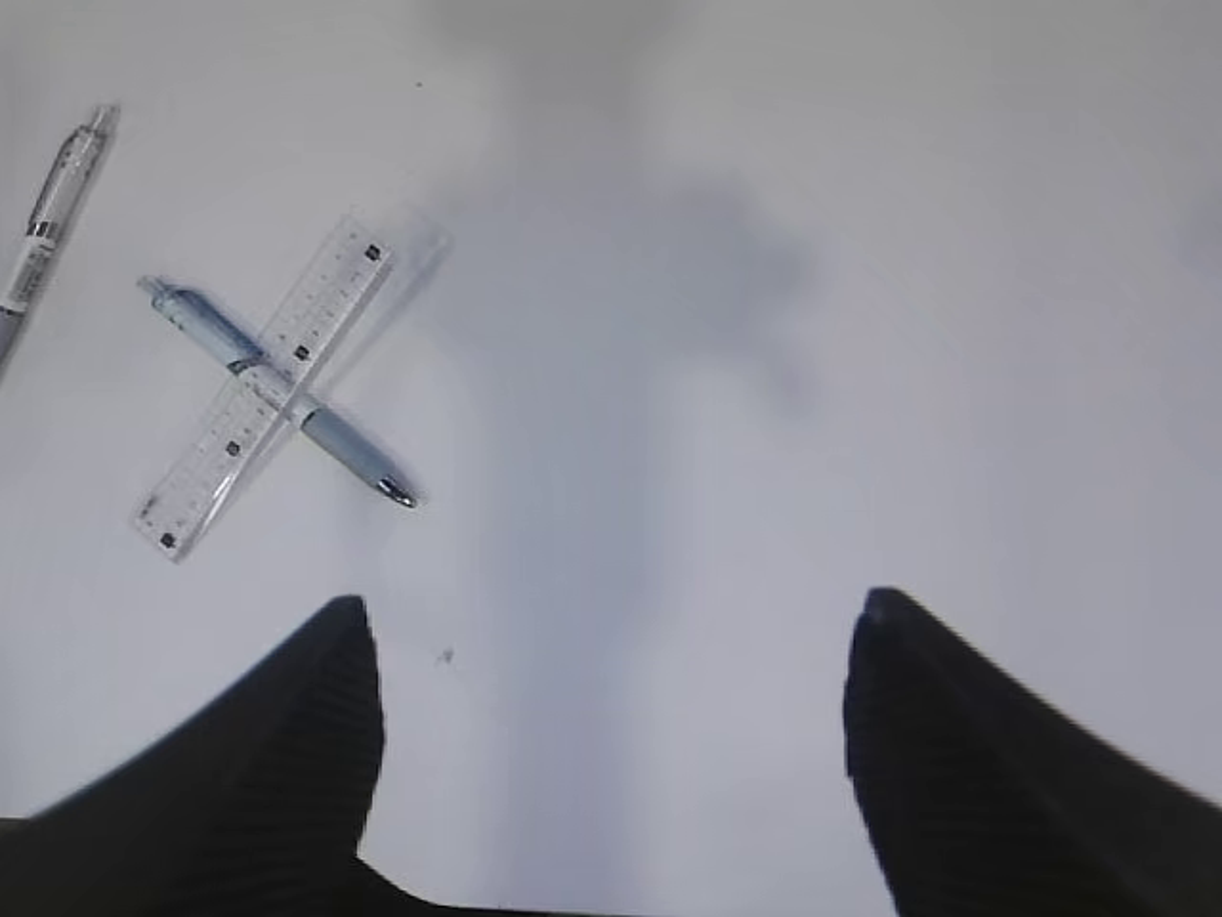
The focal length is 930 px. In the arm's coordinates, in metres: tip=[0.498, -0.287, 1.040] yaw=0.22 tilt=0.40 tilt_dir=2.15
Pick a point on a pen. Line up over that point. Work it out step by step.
Pen: at (188, 310)
Spot straight below the gripper: (687, 455)
Gap right in the picture ~ -0.204 m
Gap up in the picture ~ 0.058 m
Picture right, in the arm's axes = (cos(yaw), sin(yaw)) = (cos(0.22), sin(0.22)) = (0.976, 0.218)
Picture up, in the arm's axes = (-sin(yaw), cos(yaw)) = (-0.218, 0.976)
Move = gap right * picture right + gap up * picture up = -0.204 * (0.976, 0.218) + 0.058 * (-0.218, 0.976) = (-0.212, 0.012) m
Target = tip + move = (0.498, -0.287) + (-0.212, 0.012) = (0.286, -0.275) m
Distance to move = sqrt((-0.212)**2 + 0.012**2) = 0.212 m
Lined up already (within 0.02 m)? 0.212 >= 0.02, so no
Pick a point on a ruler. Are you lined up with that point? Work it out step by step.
Ruler: at (350, 266)
Spot straight below the gripper: (687, 455)
Gap right in the picture ~ -0.131 m
Gap up in the picture ~ 0.074 m
Picture right, in the arm's axes = (cos(yaw), sin(yaw)) = (cos(0.22), sin(0.22)) = (0.976, 0.218)
Picture up, in the arm's axes = (-sin(yaw), cos(yaw)) = (-0.218, 0.976)
Move = gap right * picture right + gap up * picture up = -0.131 * (0.976, 0.218) + 0.074 * (-0.218, 0.976) = (-0.144, 0.044) m
Target = tip + move = (0.498, -0.287) + (-0.144, 0.044) = (0.354, -0.243) m
Distance to move = sqrt((-0.144)**2 + 0.044**2) = 0.151 m
Lined up (within 0.02 m)? 0.151 >= 0.02, so no
